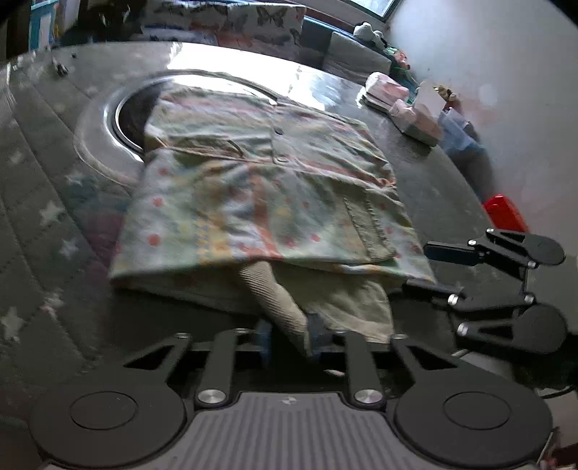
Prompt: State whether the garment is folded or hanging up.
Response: Folded

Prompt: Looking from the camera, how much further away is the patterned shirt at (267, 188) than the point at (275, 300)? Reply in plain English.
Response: The depth gap between the point at (275, 300) and the farther patterned shirt at (267, 188) is 70 mm.

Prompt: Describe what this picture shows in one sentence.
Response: A black gripper is in front of a pastel patterned piece of clothing lying on a dark surface with a star pattern, with assorted items in the background.

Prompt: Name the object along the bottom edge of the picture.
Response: Black robot gripper

